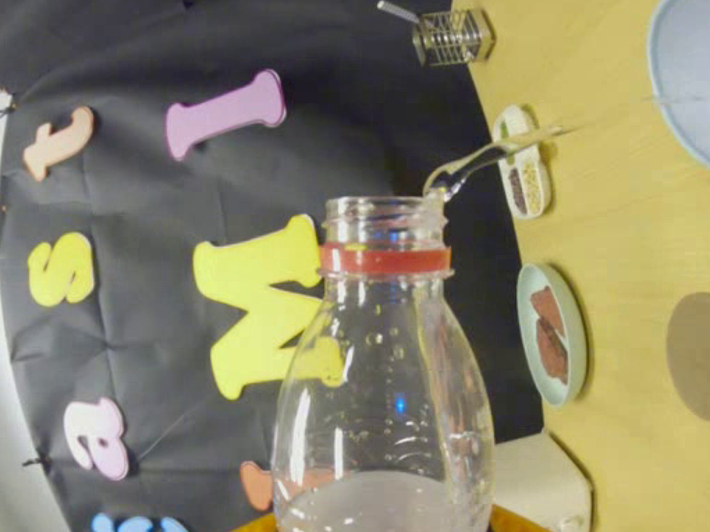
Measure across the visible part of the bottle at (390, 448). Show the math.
Real size ≈ 5.0 cm
Edges: (273, 448), (492, 448)
Apparent size = 492 − 273 = 219 px
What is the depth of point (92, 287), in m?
0.996
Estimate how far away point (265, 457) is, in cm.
92.5
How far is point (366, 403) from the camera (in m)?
0.092
